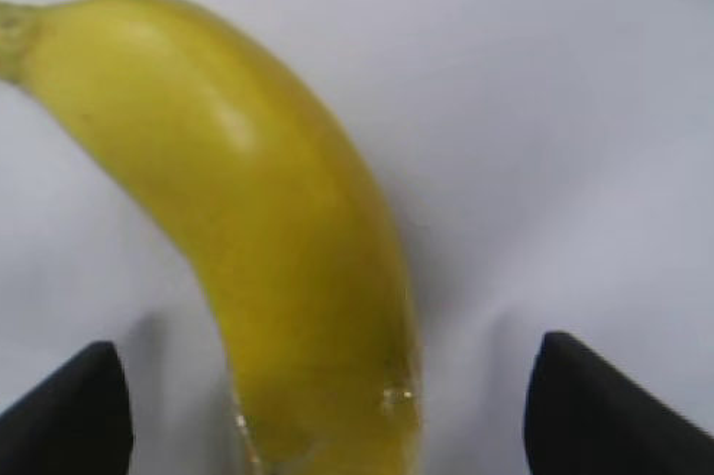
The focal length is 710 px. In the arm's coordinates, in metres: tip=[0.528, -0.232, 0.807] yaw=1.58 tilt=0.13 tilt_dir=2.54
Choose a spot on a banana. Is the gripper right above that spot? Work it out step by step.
Banana: pixel (267, 262)
Going straight down, the gripper lands at: (333, 399)
Gap right in the picture: about -0.011 m
Gap up in the picture: about 0.026 m
Picture right, in the arm's axes = (cos(yaw), sin(yaw)) = (cos(1.58), sin(1.58)) = (-0.009, 1.000)
Picture up, in the arm's axes = (-sin(yaw), cos(yaw)) = (-1.000, -0.009)
Move = gap right * picture right + gap up * picture up = -0.011 * (-0.009, 1.000) + 0.026 * (-1.000, -0.009) = (-0.026, -0.011) m
Target = tip + move = (0.528, -0.232) + (-0.026, -0.011) = (0.502, -0.243) m
Distance to move = sqrt((-0.026)^2 + (-0.011)^2) = 0.028 m
Lined up (within 0.02 m)? 0.028 >= 0.02, so no
